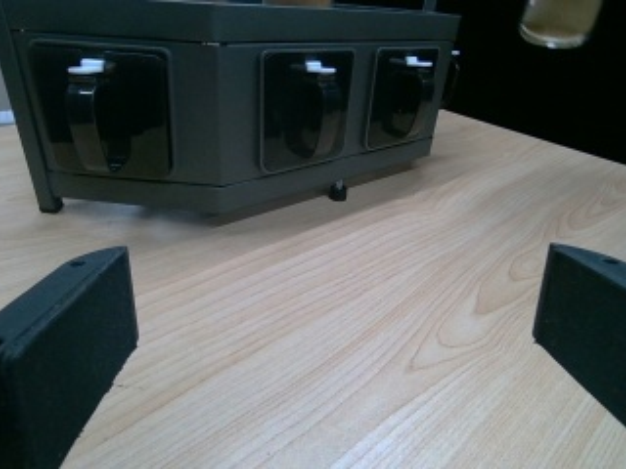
[INFO] depth to the surface at x=503, y=317: 28 centimeters
[INFO] nearest to cam (the surface at x=480, y=444|the surface at x=460, y=229): the surface at x=480, y=444
[INFO] measured depth of the surface at x=382, y=225: 38 centimeters
